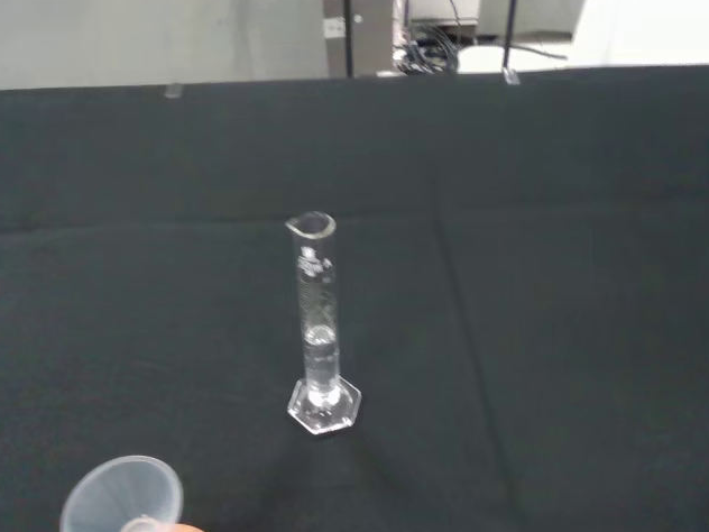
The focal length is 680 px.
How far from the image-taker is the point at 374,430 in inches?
22.15

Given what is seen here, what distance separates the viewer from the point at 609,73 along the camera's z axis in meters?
1.027

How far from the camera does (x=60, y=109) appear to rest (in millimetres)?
969

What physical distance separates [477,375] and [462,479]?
4.11 inches

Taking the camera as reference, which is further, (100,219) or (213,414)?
(100,219)

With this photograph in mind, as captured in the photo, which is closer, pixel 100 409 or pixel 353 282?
pixel 100 409

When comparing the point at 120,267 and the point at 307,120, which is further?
the point at 307,120

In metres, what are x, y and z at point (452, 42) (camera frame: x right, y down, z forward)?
(0.411, -0.939, 2.883)

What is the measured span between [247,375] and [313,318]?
5.54 inches

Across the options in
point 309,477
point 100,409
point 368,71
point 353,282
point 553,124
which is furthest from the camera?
point 368,71

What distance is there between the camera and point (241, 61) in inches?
77.59

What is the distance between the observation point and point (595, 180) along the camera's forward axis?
2.701ft

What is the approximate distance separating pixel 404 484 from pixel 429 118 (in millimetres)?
558

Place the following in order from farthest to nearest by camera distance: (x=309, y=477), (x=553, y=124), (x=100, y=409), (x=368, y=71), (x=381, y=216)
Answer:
(x=368, y=71) > (x=553, y=124) > (x=381, y=216) > (x=100, y=409) > (x=309, y=477)

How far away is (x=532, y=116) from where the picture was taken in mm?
938

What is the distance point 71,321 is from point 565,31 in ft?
8.833

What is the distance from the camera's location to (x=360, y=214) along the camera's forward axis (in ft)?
2.560

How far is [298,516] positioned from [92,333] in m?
0.277

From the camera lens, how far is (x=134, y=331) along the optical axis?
2.131 feet

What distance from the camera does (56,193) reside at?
2.687ft

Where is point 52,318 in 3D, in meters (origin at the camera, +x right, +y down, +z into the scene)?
(-0.290, 0.050, 0.665)

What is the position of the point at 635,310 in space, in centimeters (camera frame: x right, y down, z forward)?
(26.9, 4.3, 66.1)

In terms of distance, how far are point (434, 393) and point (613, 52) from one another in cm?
154.5
